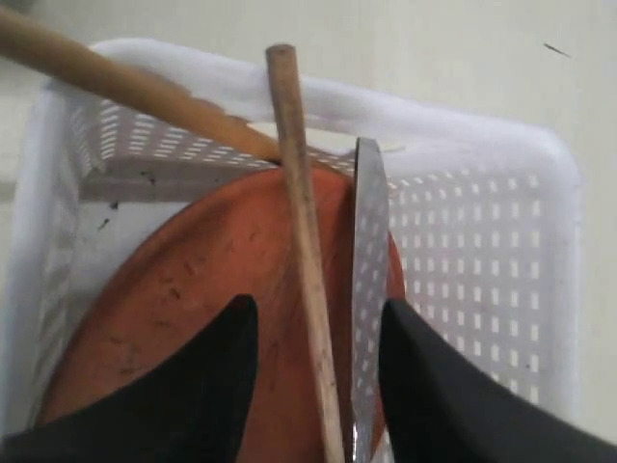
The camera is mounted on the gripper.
Depth-wise, how much farther is the spot at pixel 506,144 than the spot at pixel 143,336? Tell me briefly. Answer: Close to 2.5 cm.
Which has the lower depth value, the spot at pixel 236,386 or the spot at pixel 274,170? Answer in a sentence. Answer: The spot at pixel 236,386 is closer to the camera.
quick q: the spot at pixel 530,148 under 6.5 cm from the cam? Answer: No
How far from the camera would you say the spot at pixel 218,274 is? Tell me briefly. Answer: Around 13.0 cm.
